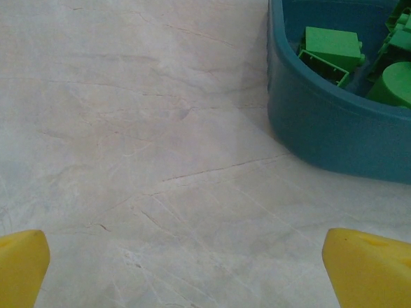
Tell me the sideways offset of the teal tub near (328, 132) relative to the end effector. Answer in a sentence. With respect to the gripper tips, the lateral displacement of the teal tub near (328, 132) is 66 millimetres right.
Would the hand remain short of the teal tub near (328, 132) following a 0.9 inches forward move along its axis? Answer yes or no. Yes
